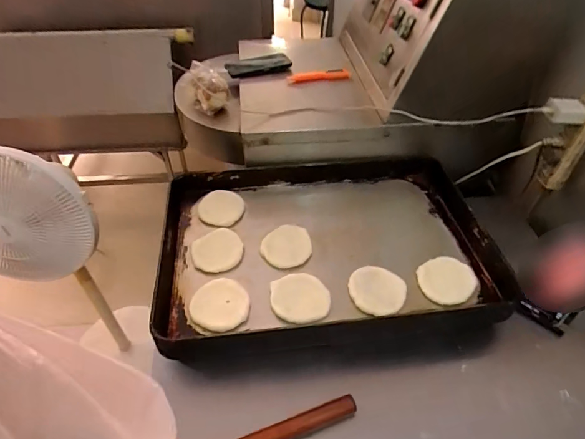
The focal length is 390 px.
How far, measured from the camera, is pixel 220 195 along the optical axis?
85.1 cm

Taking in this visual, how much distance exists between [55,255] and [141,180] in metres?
1.037

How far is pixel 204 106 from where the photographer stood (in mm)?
889

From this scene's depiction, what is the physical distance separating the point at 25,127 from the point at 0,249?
70.6 cm

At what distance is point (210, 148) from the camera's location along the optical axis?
921mm

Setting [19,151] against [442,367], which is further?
[19,151]

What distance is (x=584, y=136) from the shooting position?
70.5cm

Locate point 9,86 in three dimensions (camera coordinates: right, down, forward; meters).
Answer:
(-0.966, -0.454, 1.343)

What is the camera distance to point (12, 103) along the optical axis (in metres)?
1.372

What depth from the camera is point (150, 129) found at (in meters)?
1.382

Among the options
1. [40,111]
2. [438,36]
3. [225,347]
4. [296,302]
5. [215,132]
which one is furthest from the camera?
[40,111]

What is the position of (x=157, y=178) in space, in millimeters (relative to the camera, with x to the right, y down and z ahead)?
(-634, -195, 1851)

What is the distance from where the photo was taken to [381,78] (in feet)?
2.883

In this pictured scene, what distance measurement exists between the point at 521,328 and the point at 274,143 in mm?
582

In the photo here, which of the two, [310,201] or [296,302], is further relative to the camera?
[310,201]

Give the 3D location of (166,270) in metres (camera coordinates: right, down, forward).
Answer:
(-0.229, 0.093, 0.715)

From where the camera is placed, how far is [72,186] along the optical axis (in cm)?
83.5

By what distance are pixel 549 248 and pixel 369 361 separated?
1.183 ft

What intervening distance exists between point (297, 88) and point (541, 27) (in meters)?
0.542

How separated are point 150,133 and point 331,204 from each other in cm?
81.0

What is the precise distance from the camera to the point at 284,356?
64.9 centimetres

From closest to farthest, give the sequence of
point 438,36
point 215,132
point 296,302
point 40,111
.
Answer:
point 296,302 < point 438,36 < point 215,132 < point 40,111

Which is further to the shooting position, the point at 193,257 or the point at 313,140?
the point at 313,140
